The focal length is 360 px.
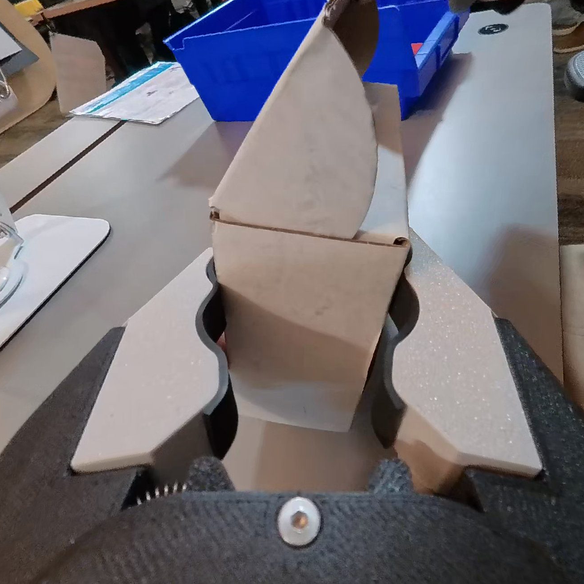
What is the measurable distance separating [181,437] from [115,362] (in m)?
0.026

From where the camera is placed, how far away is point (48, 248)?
1.233ft

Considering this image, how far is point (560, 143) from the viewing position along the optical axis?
1.314 metres

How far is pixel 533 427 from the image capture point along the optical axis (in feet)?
0.218

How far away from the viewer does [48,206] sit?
0.448m

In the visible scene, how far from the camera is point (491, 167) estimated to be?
277 millimetres

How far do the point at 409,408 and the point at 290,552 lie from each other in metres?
0.033

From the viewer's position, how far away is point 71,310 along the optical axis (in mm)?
306

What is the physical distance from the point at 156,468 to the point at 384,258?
69 millimetres

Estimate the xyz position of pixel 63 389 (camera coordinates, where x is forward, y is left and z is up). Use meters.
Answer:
(0.077, 0.046, -0.020)

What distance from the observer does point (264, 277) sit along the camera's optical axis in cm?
10.3

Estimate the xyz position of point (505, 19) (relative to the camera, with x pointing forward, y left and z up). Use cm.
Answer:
(44.4, -28.0, 35.8)

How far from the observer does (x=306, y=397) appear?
133mm

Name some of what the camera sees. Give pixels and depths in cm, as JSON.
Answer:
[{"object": "paper sheet", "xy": [141, 95], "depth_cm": 64.0}, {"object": "blue bin", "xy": [245, 69], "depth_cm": 38.8}, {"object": "brown cardboard mailer box", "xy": [308, 335], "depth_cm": 11.4}, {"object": "grey table", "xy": [480, 149], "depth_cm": 29.3}]
